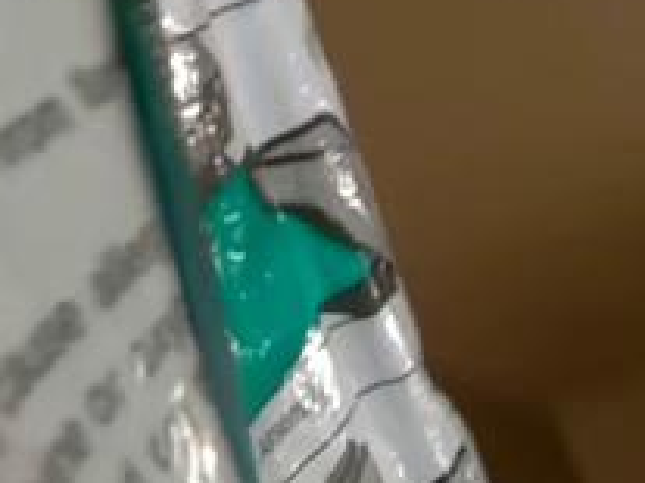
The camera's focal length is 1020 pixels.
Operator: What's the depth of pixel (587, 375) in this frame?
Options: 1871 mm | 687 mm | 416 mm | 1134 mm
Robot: 1134 mm
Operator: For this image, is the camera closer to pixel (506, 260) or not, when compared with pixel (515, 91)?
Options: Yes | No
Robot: No
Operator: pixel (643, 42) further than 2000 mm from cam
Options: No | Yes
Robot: No
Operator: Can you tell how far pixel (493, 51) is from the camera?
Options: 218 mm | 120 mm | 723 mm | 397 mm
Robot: 723 mm
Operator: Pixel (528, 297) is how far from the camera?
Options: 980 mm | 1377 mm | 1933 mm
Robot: 980 mm
